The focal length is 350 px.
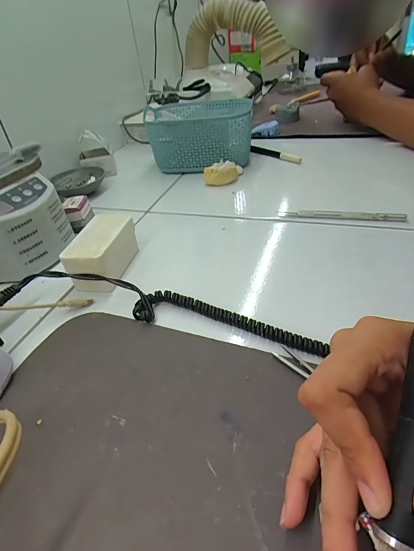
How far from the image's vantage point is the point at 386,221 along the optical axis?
0.378 metres

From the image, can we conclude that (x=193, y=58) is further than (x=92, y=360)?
Yes

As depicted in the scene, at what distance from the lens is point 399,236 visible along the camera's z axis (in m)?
0.362

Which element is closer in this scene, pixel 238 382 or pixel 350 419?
pixel 350 419

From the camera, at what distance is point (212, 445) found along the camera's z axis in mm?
204

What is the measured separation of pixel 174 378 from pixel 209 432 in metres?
0.050

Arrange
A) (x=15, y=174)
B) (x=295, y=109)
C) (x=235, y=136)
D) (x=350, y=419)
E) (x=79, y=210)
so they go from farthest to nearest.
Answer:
(x=295, y=109), (x=235, y=136), (x=79, y=210), (x=15, y=174), (x=350, y=419)

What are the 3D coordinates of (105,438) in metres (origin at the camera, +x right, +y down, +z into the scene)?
(-0.063, 0.101, 0.214)

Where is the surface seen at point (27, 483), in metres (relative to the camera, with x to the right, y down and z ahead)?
(-0.102, 0.119, 0.197)

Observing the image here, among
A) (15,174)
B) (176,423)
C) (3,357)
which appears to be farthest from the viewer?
(15,174)

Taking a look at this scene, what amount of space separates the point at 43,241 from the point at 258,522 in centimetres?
31.3

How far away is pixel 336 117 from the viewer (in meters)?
0.699

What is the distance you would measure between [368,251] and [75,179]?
440mm

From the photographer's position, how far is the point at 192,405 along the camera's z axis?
0.742ft

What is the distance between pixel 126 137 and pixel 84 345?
20.63 inches

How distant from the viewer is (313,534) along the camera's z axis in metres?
0.166

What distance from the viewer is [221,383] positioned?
23.7 centimetres

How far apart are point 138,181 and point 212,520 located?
51.7cm

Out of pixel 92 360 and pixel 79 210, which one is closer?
pixel 92 360

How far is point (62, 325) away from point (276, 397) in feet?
0.619

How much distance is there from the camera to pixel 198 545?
6.56 inches

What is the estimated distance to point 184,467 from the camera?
19.6 centimetres

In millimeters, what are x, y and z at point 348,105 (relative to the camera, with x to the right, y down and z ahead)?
(242, -291, 591)
